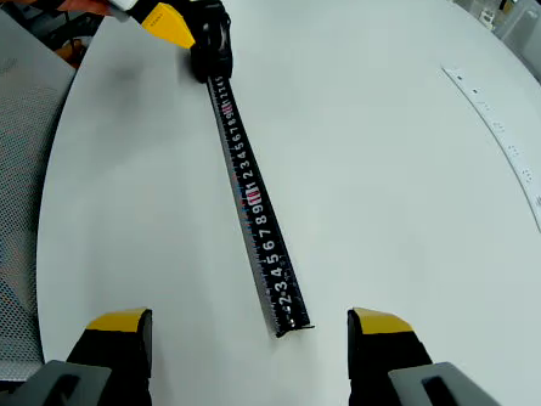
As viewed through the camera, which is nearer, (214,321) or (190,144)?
(214,321)

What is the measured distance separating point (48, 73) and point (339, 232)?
43.6cm

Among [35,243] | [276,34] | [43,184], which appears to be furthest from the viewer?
[276,34]

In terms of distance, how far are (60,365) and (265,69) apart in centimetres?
30.8

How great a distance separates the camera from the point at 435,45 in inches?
13.40

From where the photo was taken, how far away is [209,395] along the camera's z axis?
0.141 metres

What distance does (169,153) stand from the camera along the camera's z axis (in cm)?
21.8

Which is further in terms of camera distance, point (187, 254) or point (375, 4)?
point (375, 4)

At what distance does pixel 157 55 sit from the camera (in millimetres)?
288

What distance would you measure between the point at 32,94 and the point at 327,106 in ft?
1.254

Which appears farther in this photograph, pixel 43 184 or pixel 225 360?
pixel 43 184

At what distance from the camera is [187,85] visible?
257 millimetres

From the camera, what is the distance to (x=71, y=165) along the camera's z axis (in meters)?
0.211

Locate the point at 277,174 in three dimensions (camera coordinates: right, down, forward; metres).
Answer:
(0.006, -0.023, 0.212)

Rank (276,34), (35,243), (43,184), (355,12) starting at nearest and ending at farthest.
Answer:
(35,243) → (43,184) → (276,34) → (355,12)

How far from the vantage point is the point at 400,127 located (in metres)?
0.241

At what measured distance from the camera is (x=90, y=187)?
0.201 metres

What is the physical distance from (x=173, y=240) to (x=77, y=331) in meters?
0.120

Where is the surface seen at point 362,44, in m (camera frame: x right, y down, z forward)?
(0.142, -0.227, 0.308)

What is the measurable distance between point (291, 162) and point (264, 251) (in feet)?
0.274

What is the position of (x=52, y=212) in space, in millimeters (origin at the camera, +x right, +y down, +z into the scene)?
(-213, 12, 188)

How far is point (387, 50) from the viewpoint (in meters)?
0.307

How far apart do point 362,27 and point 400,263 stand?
37.0cm
